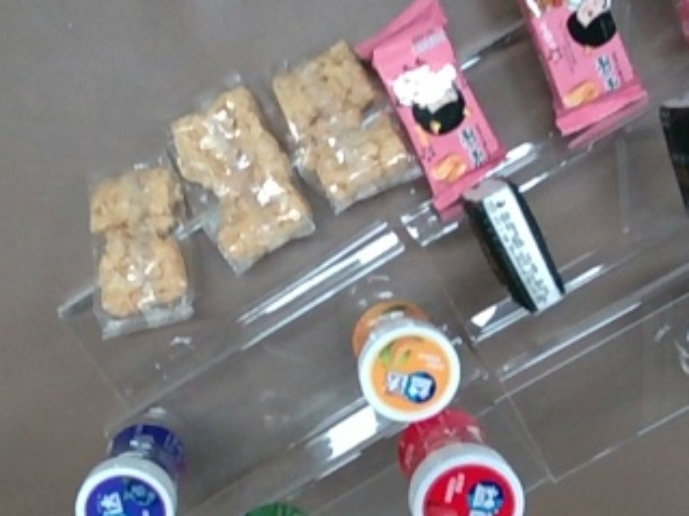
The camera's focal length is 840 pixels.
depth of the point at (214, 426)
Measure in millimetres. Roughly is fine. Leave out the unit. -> 618
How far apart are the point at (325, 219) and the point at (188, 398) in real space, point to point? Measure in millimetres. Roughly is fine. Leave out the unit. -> 168
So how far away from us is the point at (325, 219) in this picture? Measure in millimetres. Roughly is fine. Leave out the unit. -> 603
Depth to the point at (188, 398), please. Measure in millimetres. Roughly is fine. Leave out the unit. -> 616
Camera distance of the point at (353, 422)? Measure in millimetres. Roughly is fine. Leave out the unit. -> 613
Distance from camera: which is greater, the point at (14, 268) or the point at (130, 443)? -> point at (14, 268)
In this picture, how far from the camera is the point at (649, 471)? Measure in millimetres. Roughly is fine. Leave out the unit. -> 641
